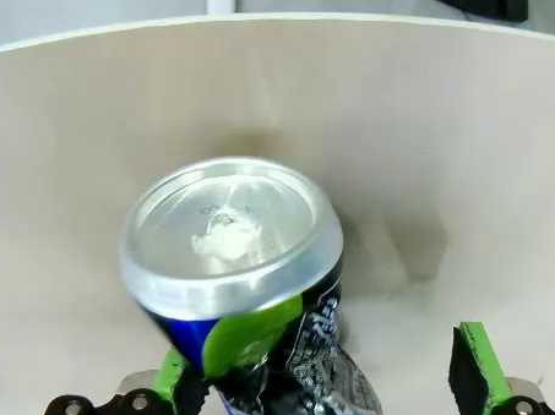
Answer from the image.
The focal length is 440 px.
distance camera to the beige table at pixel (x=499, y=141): 120 millimeters
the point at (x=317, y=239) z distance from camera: 96 millimeters
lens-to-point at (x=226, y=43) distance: 105 millimeters
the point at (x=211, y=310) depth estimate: 96 millimeters
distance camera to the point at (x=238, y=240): 100 millimeters
